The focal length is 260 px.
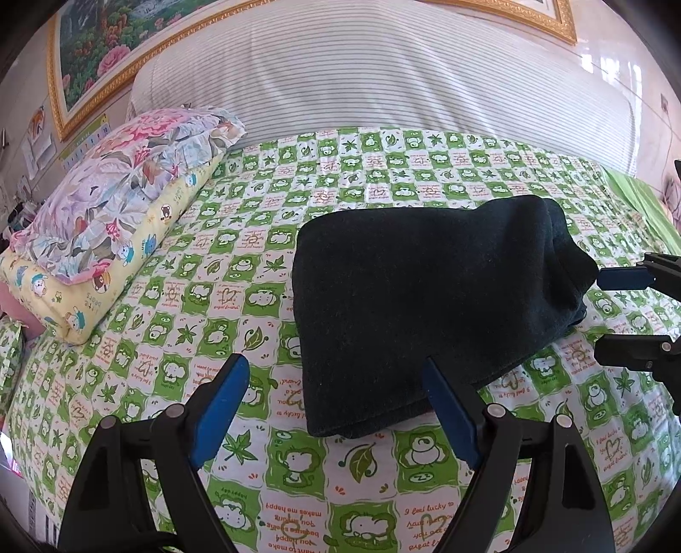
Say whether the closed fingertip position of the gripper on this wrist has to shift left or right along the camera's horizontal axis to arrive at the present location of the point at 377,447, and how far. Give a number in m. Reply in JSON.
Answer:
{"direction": "right", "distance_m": 0.028}

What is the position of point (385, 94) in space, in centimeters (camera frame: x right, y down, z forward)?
(9.5, -36.6, 40.5)

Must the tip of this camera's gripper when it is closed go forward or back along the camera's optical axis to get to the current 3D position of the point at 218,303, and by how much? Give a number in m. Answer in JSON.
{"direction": "forward", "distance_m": 0.126}

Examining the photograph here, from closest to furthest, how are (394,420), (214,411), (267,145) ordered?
(214,411), (394,420), (267,145)

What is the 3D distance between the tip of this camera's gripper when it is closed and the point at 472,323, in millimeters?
82

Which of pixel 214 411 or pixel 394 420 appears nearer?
pixel 214 411

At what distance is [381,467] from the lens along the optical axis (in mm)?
136

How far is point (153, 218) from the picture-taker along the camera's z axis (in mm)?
335

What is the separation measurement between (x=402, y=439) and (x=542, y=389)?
0.126 meters

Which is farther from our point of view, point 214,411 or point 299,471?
point 299,471

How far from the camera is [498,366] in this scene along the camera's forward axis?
0.418 ft

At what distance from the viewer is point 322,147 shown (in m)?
0.448

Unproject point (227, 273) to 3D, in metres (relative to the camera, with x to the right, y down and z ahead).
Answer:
(-0.128, -0.011, 0.292)

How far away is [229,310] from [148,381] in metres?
0.115

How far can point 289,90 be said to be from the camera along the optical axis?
1.390 ft

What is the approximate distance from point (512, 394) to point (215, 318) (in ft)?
0.916

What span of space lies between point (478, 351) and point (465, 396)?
0.071 m

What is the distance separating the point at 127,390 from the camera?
185 millimetres

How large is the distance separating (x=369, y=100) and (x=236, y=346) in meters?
0.486

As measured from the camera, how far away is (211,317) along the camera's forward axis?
246 millimetres

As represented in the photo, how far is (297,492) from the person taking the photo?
0.127 meters

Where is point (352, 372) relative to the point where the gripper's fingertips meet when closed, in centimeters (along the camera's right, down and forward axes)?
(0.9, 1.2, 0.1)

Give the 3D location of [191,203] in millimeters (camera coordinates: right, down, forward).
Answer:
(-280, -154, 435)

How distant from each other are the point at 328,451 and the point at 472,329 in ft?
0.395

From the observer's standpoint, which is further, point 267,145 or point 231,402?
point 267,145

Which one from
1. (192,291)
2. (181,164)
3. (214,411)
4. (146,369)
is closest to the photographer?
(214,411)

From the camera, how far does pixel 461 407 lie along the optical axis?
70mm
